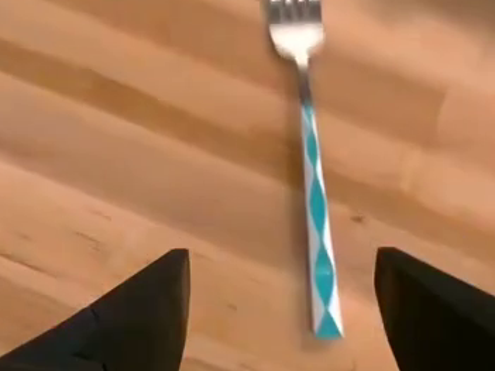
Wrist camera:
[request] Gripper pointing at the fork at (310, 148) with under 1 centimetre of offset from its axis? Yes or no?
[reply] no
[request] Along the line the hand is pointing, how far ahead of the fingertips does the fork at (310, 148) lie? Round it. Say it as you would aloud.
[reply] fourteen centimetres
